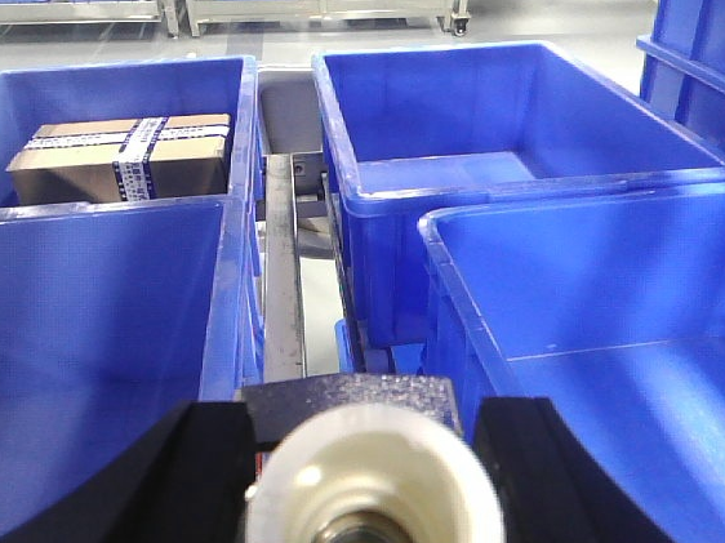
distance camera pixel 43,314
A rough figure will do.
Roughly 20 in.
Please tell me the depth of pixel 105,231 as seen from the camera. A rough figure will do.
Roughly 19 in.
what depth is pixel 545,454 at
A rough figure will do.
Roughly 4 in.
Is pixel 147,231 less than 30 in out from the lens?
Yep.
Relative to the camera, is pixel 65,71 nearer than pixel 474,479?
Nope.
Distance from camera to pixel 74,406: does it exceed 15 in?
Yep.
